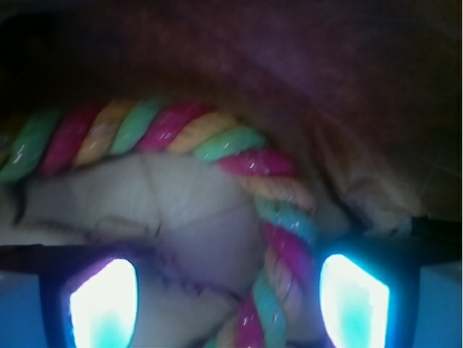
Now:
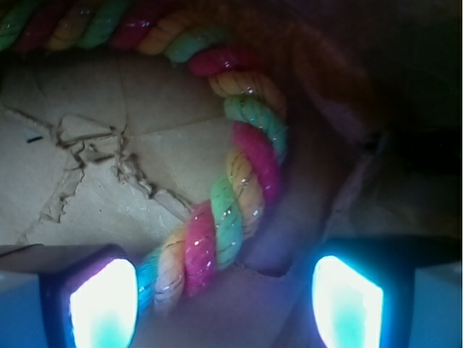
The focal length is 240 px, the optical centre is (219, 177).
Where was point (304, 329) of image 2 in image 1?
out of view
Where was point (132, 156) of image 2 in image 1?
[169, 257]
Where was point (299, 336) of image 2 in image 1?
out of view
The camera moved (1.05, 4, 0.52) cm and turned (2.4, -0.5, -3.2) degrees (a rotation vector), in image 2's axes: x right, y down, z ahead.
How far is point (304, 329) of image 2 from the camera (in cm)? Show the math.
In image 1: out of view, so can't triangulate
Depth ≈ 7.8 cm
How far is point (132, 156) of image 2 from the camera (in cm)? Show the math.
In image 1: (169, 257)
Lens distortion: small
With the camera's turn undone = (169, 257) rotated by (-2.4, 0.5, 3.2) degrees = (166, 265)
Shift in y = 265 − 156 = 109 px
Pixels from centre = 265 − 177 = 88 px
Depth = (focal length × move down − pixels from centre × move ahead) / shift = (240 × 4 − 88 × 0.52) / 109 = (960 − 45.76) / 109 = 914.24 / 109 = 8.4 cm
